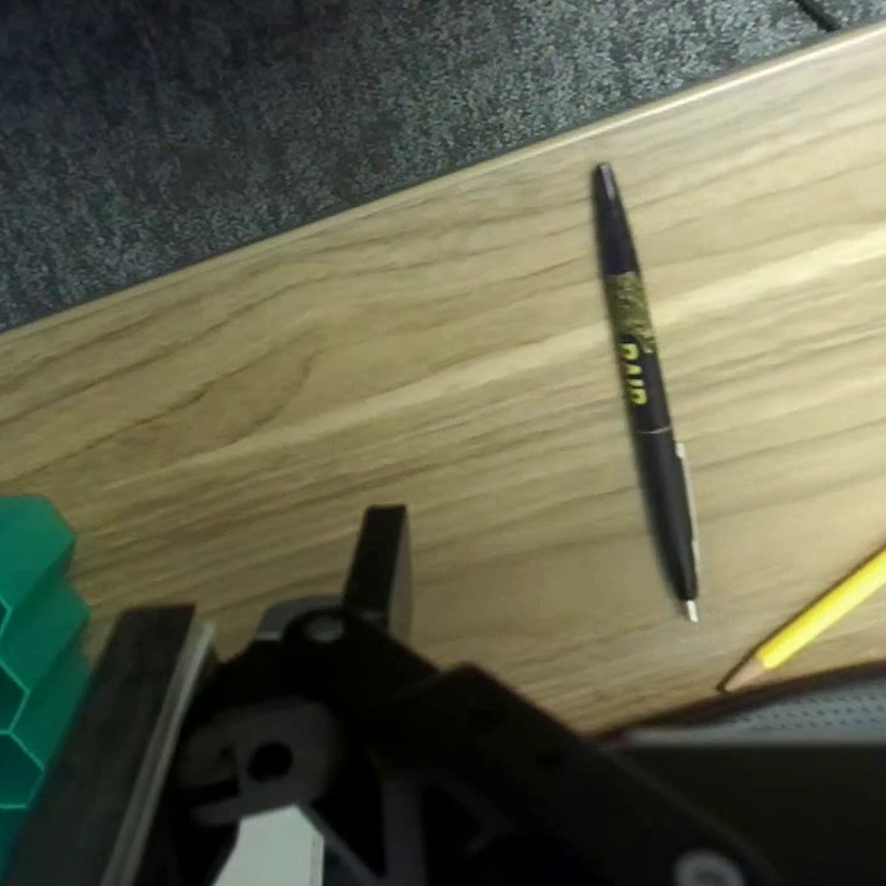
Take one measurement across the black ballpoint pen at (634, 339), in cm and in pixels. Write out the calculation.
Actual size ≈ 13.6 cm
Endpoints: (598, 164), (694, 622)
Size in the image = √((694 − 598)² + (622 − 164)²) = 468 px
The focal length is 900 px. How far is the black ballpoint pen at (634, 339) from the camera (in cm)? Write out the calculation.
Depth = focal length × actual size / size in the image = 900 × 13.6 / 468 = 26.2 cm
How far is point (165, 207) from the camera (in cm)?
100.3
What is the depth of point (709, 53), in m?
0.944
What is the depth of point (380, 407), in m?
0.256
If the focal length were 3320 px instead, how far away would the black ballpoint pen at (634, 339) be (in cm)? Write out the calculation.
Depth = focal length × actual size / size in the image = 3320 × 13.6 / 468 = 96.5 cm
